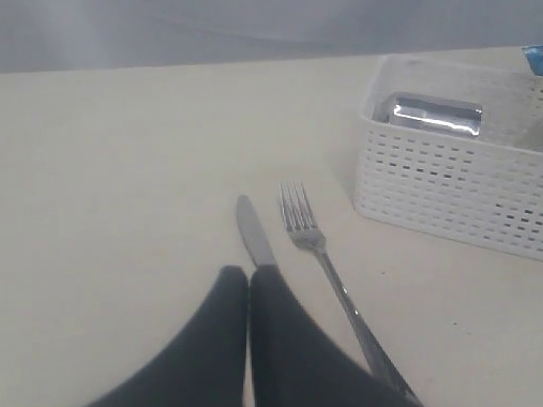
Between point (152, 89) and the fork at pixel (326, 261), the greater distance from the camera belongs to point (152, 89).
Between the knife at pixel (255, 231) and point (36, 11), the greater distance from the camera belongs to point (36, 11).
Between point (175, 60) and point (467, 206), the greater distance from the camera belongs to point (175, 60).
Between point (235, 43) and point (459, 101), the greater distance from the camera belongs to point (235, 43).
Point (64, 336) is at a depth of 0.319 m.
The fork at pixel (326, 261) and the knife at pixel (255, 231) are 0.059 m apart.
